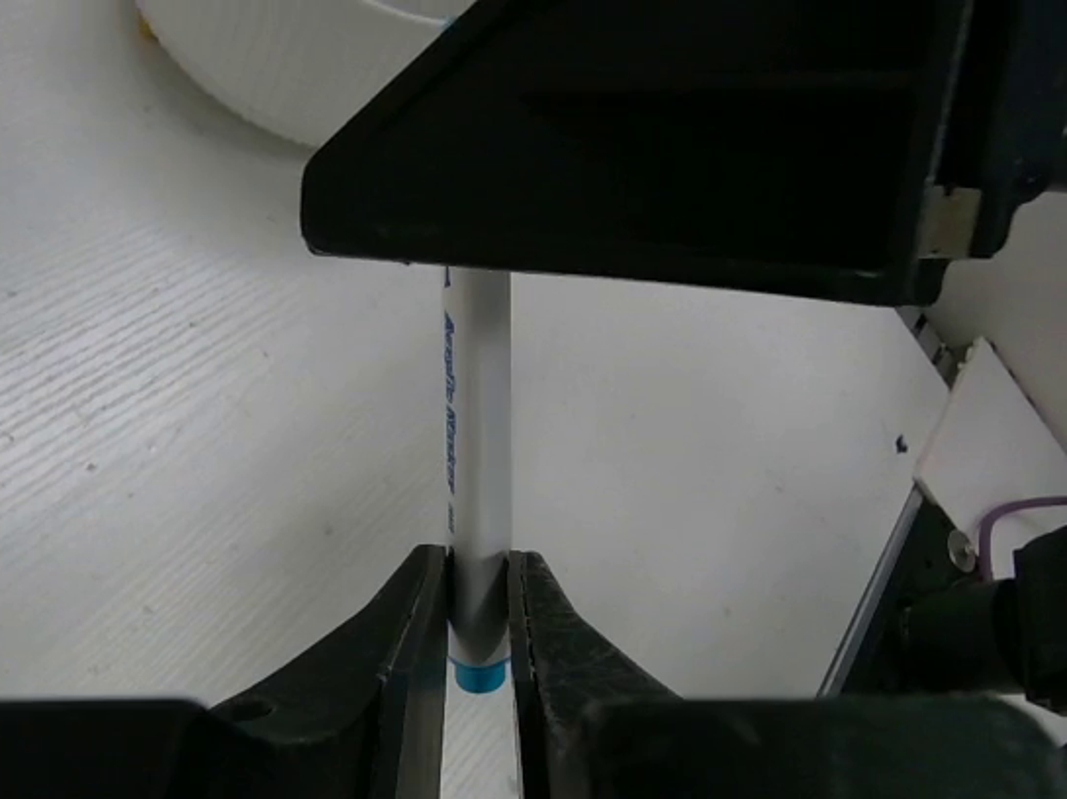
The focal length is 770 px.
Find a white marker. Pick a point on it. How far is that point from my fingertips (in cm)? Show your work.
Where the fingertips would meet: pixel (478, 564), depth ≈ 14.9 cm
White marker: pixel (474, 298), depth ≈ 13.6 cm
Forward = object depth - fingertip depth = 13.6 - 14.9 = -1.3 cm
Right of the fingertips ≈ 0.0 cm
Down from the fingertips ≈ -4.9 cm
Total distance = sqrt(forward^2 + right^2 + down^2) = sqrt((-1.3)^2 + 0.0^2 + (-4.9)^2) = 5.1 cm
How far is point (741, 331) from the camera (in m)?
0.455
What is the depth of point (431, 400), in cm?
32.8
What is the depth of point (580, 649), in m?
0.093
